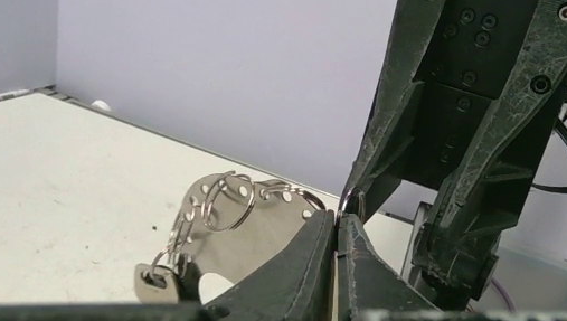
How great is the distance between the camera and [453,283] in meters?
0.466

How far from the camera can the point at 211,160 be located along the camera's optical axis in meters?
0.826

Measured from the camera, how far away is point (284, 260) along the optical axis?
0.337 ft

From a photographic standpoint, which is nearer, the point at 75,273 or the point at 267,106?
the point at 75,273

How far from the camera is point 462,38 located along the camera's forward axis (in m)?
0.207

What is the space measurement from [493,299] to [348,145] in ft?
1.127

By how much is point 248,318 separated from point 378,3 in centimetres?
73.2

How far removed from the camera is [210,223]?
185mm

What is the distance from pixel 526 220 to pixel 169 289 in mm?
716

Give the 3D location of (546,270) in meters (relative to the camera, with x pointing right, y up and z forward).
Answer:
(0.414, -0.173, 0.709)

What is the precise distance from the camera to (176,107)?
929 millimetres

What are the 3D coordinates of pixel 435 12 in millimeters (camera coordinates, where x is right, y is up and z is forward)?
(64, 62, 198)

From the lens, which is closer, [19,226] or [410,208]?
[19,226]

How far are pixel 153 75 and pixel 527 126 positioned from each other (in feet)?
2.697

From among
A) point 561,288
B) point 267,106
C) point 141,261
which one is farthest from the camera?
point 267,106

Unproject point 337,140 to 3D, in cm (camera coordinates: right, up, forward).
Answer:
(9.5, 3.4, 83.0)

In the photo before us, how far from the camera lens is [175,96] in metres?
0.923

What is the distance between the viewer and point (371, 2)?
2.432ft

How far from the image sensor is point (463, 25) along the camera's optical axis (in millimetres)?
206

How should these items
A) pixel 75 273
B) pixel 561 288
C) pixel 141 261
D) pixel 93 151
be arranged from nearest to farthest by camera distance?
1. pixel 75 273
2. pixel 141 261
3. pixel 561 288
4. pixel 93 151

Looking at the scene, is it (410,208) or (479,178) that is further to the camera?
(410,208)

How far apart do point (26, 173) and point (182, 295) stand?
568mm

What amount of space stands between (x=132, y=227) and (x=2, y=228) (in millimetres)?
130
